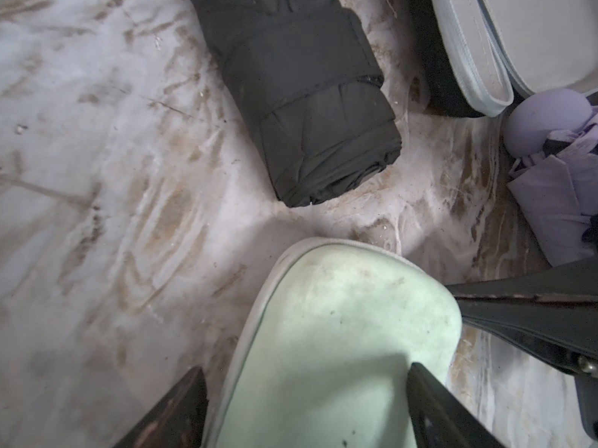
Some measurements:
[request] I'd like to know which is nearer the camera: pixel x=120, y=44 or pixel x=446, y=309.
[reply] Pixel x=446, y=309
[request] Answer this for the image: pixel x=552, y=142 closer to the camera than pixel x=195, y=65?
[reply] No
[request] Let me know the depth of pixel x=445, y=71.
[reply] 13.8 centimetres
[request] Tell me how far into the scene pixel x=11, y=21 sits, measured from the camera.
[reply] 10.7 centimetres
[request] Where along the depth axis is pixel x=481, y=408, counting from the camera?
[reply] 13.9 centimetres
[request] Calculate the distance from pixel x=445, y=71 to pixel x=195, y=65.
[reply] 12.9 centimetres
